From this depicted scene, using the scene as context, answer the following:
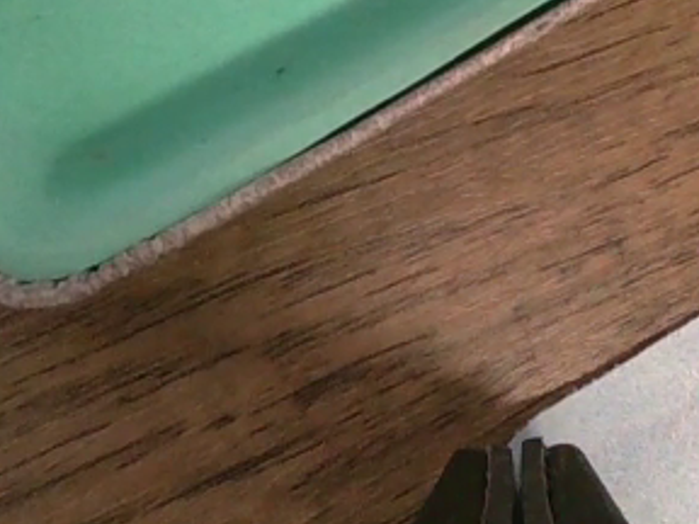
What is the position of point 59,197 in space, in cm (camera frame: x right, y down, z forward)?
(-2.5, -0.6, 8.7)

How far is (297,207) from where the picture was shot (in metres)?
0.10

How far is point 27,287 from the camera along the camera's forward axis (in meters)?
0.08

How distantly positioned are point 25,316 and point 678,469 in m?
0.07

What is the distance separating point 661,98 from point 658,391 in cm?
3.3

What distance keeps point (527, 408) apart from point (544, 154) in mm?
27

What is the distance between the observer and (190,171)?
85 millimetres

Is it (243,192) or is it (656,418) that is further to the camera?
(656,418)

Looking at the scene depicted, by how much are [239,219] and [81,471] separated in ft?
0.09

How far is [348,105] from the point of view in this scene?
8.3cm

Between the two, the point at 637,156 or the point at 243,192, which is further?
the point at 637,156

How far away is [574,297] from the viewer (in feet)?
0.34

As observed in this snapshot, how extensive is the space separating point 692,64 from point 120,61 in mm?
62

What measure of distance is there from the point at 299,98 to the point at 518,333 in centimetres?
3.4

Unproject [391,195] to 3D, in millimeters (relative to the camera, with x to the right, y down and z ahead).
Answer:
(5, -7, 100)

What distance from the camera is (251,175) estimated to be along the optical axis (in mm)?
82

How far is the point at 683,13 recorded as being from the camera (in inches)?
4.09

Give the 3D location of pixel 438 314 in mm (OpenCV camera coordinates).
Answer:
(9, 5, 100)

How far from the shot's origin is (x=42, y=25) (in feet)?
0.31

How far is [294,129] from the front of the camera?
0.271 feet
